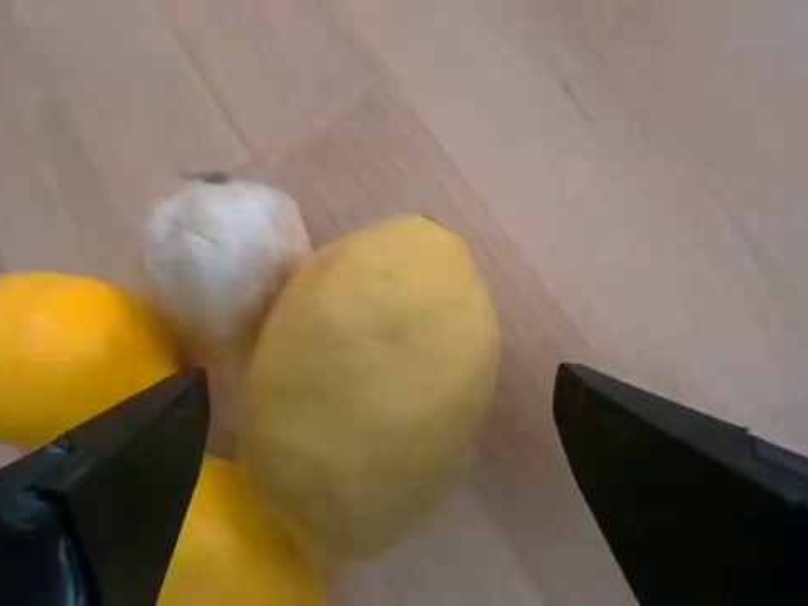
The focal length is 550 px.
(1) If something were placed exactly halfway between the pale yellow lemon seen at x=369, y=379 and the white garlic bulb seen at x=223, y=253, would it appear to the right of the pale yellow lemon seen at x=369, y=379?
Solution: no
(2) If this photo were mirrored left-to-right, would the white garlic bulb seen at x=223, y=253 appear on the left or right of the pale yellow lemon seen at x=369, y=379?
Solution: right
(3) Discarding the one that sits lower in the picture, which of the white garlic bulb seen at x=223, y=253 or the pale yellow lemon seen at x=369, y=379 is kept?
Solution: the white garlic bulb
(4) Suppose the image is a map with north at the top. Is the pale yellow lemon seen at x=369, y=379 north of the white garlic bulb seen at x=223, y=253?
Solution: no
